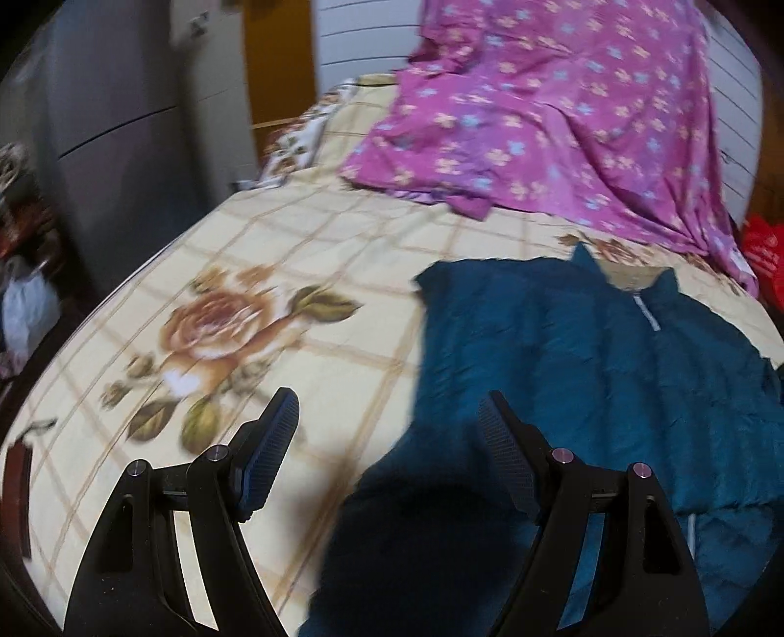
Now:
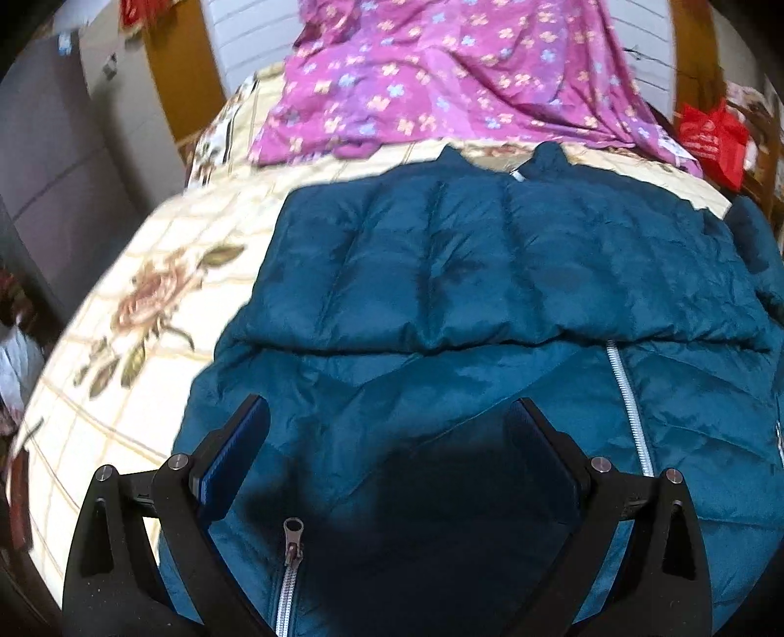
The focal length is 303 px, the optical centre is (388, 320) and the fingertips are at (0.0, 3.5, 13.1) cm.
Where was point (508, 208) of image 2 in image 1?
[656, 371]
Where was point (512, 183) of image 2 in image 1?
[655, 332]
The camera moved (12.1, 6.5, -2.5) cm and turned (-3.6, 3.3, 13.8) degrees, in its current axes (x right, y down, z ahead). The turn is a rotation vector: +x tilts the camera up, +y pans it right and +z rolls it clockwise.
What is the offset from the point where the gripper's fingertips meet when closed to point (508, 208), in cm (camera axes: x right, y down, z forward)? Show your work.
Same point in image 1: (656, 371)
Lens distortion: too large to triangulate
Depth ≈ 21.4 cm
Right of the camera ≈ 9.5 cm
Down from the camera ≈ -8.9 cm
Offset = (right, down, depth) − fingertips = (9.5, -8.9, 21.4) − (0.0, 3.5, 13.1) = (9.5, -12.4, 8.3) cm
If I closed now, would that point be between the fingertips? no
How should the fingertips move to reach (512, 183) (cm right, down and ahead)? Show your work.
Same point in image 1: (655, 332)
Lens distortion: too large to triangulate
Depth ≈ 23.7 cm
Right of the camera ≈ 11.3 cm
Down from the camera ≈ -12.4 cm
Offset = (right, down, depth) − fingertips = (11.3, -12.4, 23.7) − (0.0, 3.5, 13.1) = (11.3, -15.9, 10.6) cm
If I closed now, would that point be between the fingertips? no
